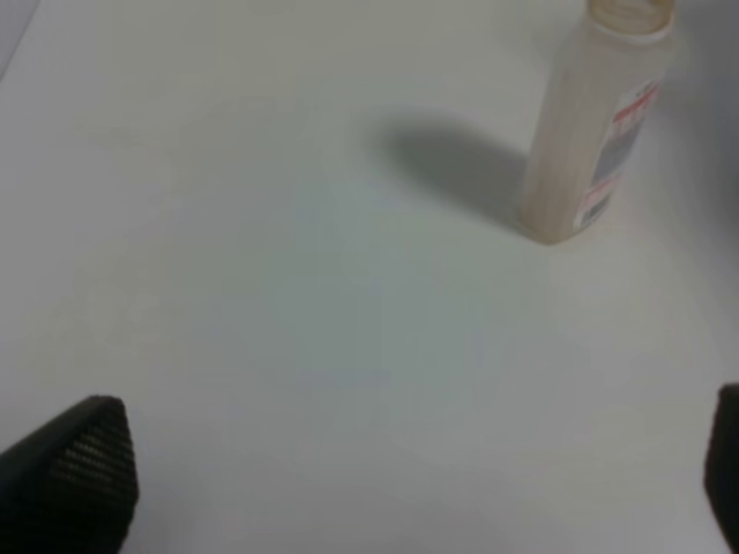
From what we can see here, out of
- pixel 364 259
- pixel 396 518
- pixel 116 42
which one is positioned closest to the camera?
pixel 396 518

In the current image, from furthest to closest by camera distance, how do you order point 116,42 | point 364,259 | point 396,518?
1. point 116,42
2. point 364,259
3. point 396,518

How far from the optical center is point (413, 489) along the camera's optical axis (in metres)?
0.317

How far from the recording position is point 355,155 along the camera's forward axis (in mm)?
462

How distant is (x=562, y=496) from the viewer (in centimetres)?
31.6

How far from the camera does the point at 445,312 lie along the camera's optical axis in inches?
15.01

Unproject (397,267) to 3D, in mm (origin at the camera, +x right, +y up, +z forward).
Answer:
(17, 3, 402)

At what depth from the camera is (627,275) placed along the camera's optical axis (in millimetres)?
400

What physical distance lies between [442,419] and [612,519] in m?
0.085

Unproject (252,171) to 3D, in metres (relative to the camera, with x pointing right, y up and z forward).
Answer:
(-0.074, 0.065, 0.451)

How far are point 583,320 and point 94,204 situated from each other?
0.968 feet

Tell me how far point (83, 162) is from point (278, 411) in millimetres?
226

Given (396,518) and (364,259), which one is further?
(364,259)

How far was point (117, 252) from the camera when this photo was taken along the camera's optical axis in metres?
0.407

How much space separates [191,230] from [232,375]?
0.107 m

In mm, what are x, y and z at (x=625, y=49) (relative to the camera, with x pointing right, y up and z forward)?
(114, 99, 313)

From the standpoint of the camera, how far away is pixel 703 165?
0.459 m

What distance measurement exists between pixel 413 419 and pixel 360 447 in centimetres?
2.9

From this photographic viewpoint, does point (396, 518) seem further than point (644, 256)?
No

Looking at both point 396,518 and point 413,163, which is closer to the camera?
point 396,518

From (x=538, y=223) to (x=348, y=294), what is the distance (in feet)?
0.394

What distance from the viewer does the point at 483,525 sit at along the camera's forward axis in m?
0.308

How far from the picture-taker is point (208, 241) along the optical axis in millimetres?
413
